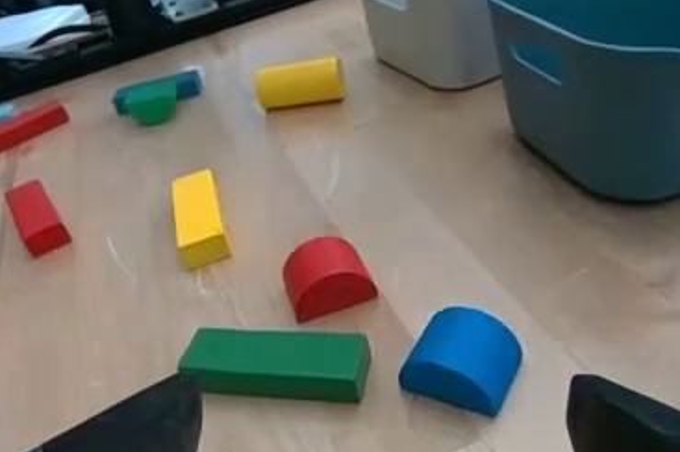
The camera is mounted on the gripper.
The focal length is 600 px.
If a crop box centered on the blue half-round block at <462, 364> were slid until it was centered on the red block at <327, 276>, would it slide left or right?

left

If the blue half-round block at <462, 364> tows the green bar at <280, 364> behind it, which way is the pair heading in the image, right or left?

right

